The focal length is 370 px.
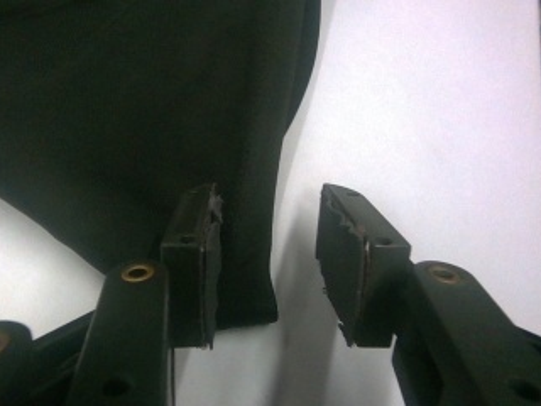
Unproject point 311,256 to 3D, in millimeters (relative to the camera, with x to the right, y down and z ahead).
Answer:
(12, 16, 114)

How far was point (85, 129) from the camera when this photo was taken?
10.9 centimetres

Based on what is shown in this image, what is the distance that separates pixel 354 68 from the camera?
14.3 cm

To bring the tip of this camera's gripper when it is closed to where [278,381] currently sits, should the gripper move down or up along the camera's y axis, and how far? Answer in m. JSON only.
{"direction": "down", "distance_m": 0.041}

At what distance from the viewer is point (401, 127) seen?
13.3 cm

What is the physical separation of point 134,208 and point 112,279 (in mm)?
38

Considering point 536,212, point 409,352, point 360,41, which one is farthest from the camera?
point 360,41

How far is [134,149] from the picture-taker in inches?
4.23

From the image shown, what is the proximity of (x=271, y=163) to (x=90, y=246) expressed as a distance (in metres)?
0.055

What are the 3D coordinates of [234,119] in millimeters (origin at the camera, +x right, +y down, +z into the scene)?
(-12, -26, 113)

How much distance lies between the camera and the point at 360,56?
0.145 meters

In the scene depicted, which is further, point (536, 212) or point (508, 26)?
point (508, 26)

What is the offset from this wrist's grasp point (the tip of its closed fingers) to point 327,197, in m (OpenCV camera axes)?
(0.015, -0.009, -0.021)

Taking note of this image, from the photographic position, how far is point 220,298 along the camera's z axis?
93mm

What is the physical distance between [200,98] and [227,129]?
1.6cm

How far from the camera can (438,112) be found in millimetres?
135

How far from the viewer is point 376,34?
150 mm

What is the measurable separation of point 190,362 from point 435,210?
88 mm

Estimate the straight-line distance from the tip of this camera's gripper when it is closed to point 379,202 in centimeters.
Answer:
3.8

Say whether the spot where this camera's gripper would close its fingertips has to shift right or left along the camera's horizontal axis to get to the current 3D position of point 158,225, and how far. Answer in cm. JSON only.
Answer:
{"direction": "left", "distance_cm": 2.9}

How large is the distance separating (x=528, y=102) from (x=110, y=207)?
144mm

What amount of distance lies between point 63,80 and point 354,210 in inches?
4.09

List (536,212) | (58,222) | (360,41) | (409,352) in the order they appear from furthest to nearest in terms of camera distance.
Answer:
(360,41) → (536,212) → (58,222) → (409,352)

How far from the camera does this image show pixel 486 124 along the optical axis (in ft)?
0.438

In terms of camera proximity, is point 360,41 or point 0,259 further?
point 360,41

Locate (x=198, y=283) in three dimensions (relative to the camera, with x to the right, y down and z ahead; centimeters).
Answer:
(-1.4, 1.5, 6.9)

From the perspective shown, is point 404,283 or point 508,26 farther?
point 508,26
